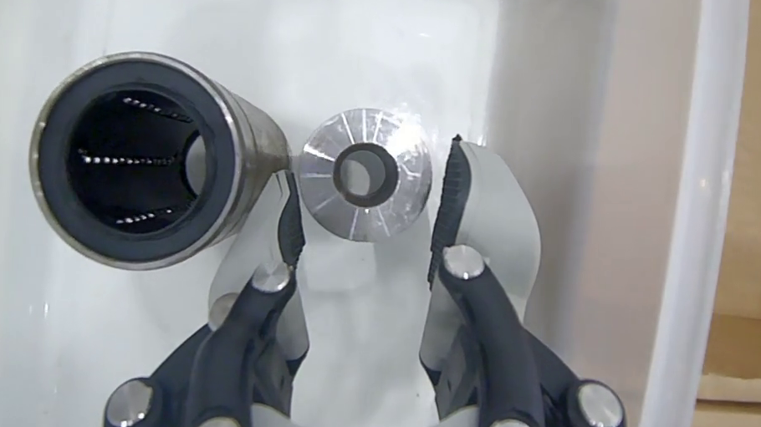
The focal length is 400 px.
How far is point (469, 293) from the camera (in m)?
0.08
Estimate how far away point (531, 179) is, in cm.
13.6
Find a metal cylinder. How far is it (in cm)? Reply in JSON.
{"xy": [150, 161], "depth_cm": 12.4}
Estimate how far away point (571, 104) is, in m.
0.12
